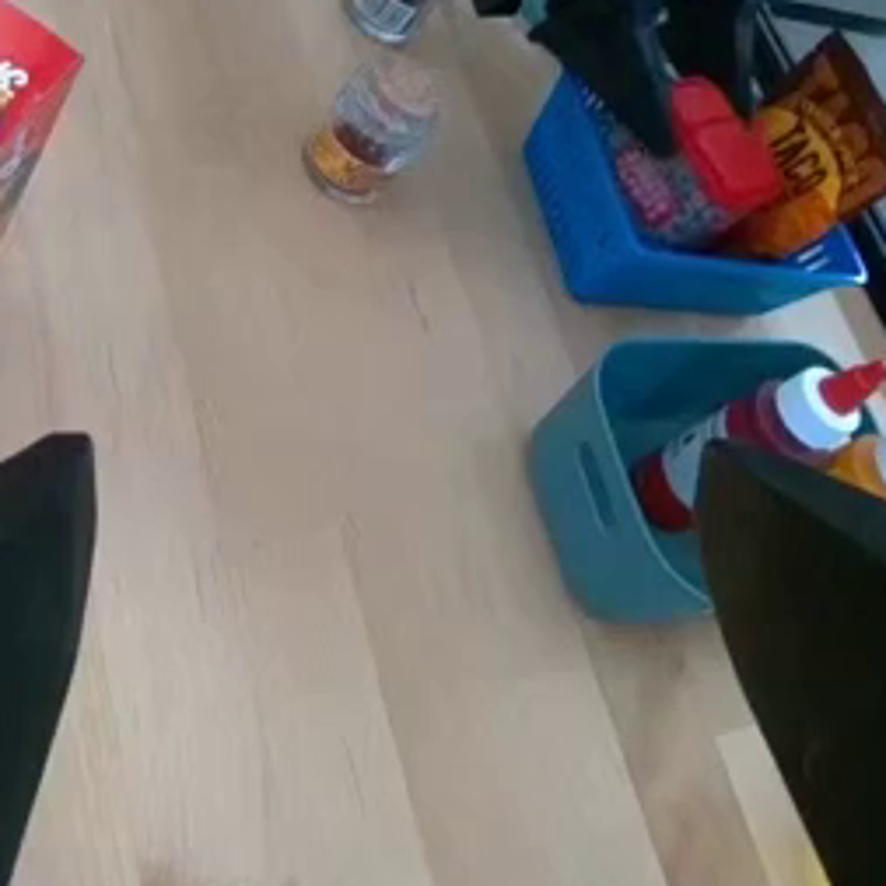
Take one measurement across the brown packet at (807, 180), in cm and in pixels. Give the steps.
Real size ~ 6.6 cm
Opposite edges: (761, 108), (835, 223)
Size in pixels = sqrt((835 - 761)**2 + (223 - 108)**2) = 137 px
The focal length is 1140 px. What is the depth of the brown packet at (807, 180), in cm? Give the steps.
Depth = focal length * real size / size in pixels = 1140 * 6.6 / 137 = 54.9 cm
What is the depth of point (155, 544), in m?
0.377
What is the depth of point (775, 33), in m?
0.738
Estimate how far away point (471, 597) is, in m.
0.421
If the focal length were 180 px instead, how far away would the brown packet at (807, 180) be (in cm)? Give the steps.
Depth = focal length * real size / size in pixels = 180 * 6.6 / 137 = 8.7 cm
